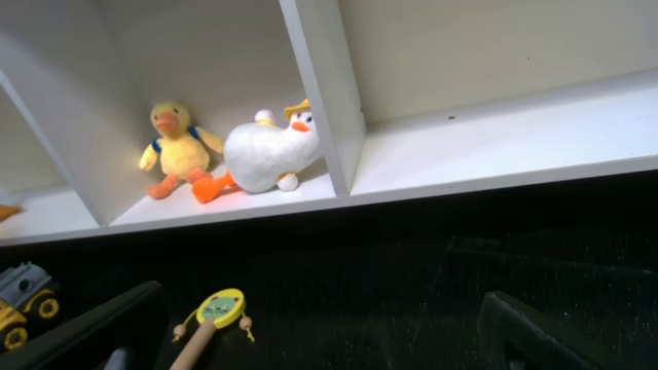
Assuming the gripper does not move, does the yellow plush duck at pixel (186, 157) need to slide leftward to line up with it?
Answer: No.
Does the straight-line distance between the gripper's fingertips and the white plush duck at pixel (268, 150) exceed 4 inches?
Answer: Yes.
